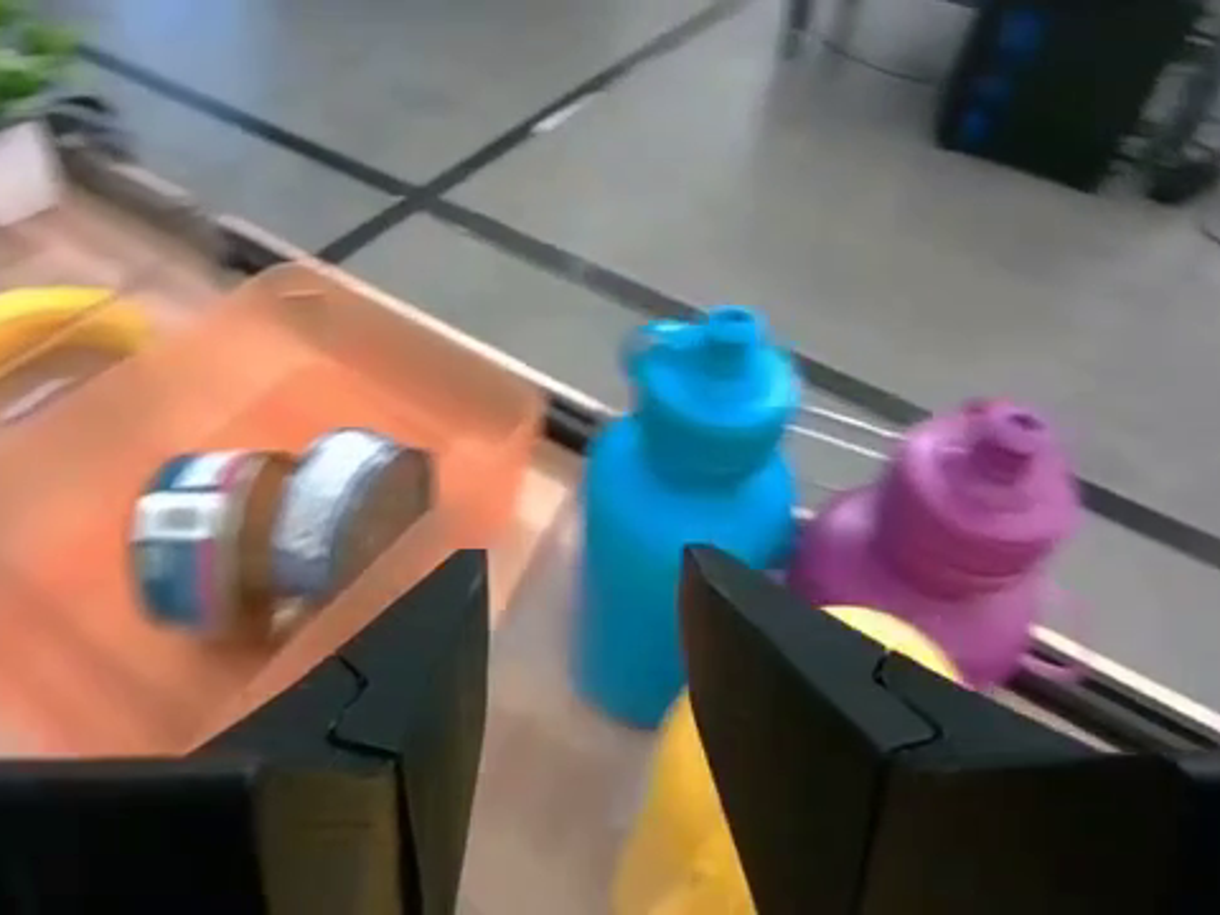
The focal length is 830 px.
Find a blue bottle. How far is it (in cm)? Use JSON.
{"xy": [692, 481], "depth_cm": 25.4}
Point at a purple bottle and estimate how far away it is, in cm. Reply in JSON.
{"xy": [928, 545], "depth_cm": 22.2}
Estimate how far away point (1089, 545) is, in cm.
144.7
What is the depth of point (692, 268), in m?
1.958
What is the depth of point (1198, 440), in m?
1.614
